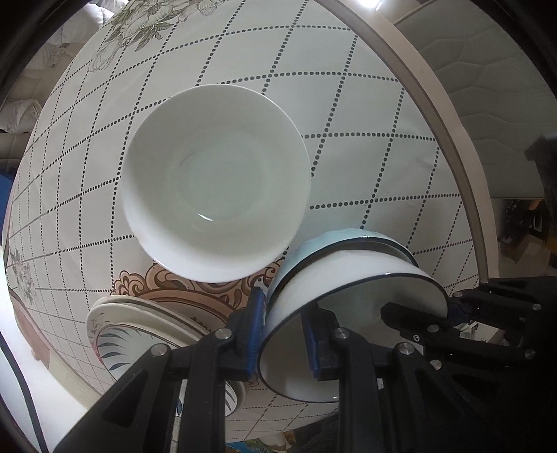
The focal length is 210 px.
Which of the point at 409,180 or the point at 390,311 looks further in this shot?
the point at 409,180

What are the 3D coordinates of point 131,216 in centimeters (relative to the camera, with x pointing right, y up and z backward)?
(-9.3, 1.2, -10.9)

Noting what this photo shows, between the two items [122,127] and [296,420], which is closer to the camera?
[122,127]

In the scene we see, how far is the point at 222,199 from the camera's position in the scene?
6.47 inches

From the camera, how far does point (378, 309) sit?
15.2 cm

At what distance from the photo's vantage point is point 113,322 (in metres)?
0.146

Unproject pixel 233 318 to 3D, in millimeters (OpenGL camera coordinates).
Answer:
(-22, -38, -93)

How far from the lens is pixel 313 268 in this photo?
108 mm

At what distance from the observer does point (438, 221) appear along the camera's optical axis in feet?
0.583

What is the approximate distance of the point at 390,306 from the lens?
0.443ft

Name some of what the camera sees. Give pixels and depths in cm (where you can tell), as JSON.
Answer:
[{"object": "padded chair", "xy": [487, 87]}, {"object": "round table", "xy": [366, 157], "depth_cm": 15.9}, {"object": "light blue bowl", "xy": [313, 247]}]

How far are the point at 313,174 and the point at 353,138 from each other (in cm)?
4.6

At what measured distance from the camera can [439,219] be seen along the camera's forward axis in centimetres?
17.7

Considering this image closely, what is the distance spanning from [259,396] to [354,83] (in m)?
0.382

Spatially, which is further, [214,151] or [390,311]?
[214,151]

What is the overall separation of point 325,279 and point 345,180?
0.333ft

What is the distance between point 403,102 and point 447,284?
215 mm

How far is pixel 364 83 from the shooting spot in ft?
0.457
